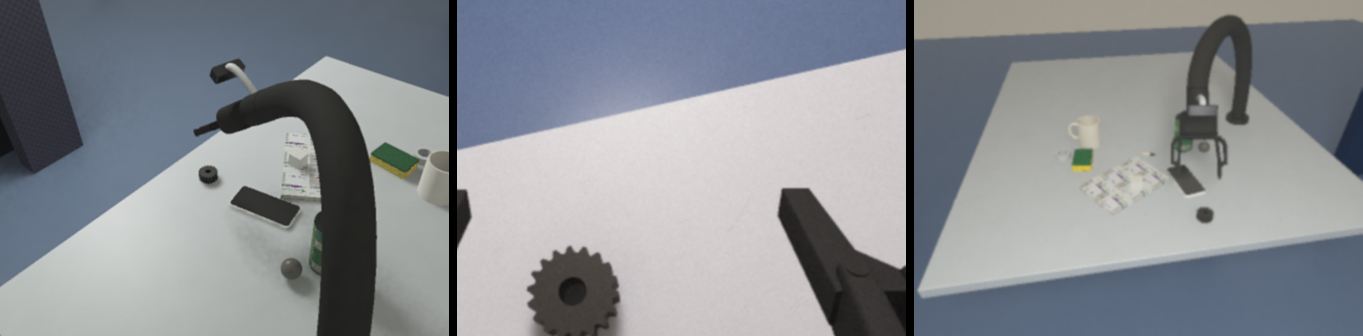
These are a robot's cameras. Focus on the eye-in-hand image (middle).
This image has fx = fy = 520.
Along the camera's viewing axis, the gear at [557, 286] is 246 mm out.
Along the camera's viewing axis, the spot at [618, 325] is 261 mm out.
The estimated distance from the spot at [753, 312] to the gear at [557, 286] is 99 mm.
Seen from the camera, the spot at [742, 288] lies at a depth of 274 mm.
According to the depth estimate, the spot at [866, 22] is 1161 mm from the camera.
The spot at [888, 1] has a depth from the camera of 1186 mm.
